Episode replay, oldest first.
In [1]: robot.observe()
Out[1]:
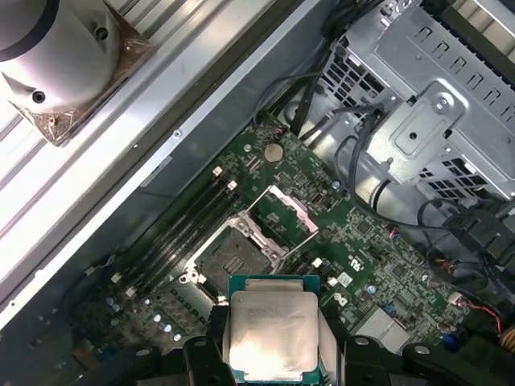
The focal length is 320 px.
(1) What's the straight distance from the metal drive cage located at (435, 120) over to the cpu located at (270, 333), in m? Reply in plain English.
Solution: It comes to 0.214 m.
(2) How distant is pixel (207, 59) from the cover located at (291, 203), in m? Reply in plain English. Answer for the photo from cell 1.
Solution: I get 0.190 m.
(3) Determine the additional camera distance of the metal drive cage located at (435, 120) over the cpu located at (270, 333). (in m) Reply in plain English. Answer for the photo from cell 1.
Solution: Looks like 0.103 m.
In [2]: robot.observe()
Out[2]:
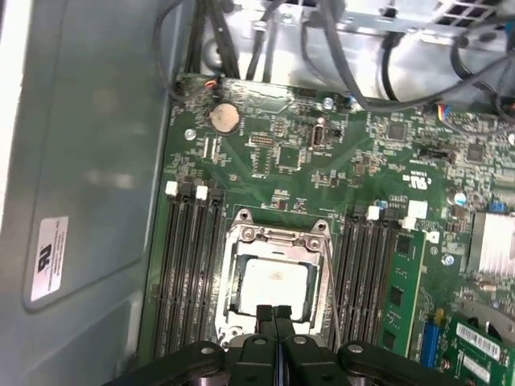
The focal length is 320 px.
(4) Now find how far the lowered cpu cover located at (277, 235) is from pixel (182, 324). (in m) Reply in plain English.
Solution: approx 0.094 m
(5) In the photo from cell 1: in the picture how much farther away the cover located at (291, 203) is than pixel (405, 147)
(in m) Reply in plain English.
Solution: By about 0.077 m.
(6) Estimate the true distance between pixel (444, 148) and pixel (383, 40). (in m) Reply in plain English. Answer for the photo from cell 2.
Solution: Straight line: 0.093 m.
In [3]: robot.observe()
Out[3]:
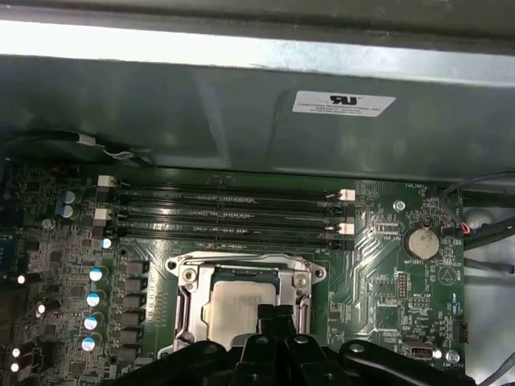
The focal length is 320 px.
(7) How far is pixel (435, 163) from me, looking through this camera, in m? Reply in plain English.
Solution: That's 0.171 m.
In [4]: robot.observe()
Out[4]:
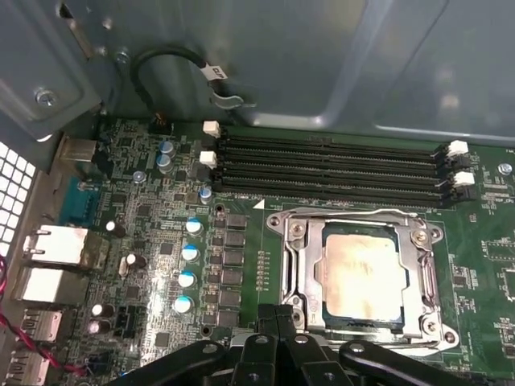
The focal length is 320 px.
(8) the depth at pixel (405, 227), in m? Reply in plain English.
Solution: 0.180 m or so.
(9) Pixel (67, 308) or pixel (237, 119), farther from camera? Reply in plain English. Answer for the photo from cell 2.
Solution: I'd go with pixel (237, 119).
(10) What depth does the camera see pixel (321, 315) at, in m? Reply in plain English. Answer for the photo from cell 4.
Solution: Pixel (321, 315) sits about 0.160 m away.
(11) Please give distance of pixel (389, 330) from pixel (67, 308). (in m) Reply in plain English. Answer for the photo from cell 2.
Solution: It comes to 0.190 m.
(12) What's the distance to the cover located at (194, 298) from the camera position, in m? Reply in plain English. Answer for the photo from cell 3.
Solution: 0.196 m or so.
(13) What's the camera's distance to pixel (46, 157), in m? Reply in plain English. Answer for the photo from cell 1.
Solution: About 0.359 m.
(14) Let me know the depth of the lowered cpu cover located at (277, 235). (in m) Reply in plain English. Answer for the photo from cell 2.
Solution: Estimated at 0.222 m.
